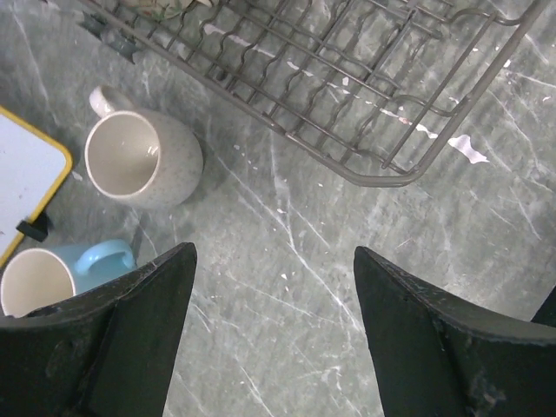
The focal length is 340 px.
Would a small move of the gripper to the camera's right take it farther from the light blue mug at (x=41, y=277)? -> yes
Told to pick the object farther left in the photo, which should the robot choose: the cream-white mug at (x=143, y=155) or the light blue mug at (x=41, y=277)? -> the light blue mug
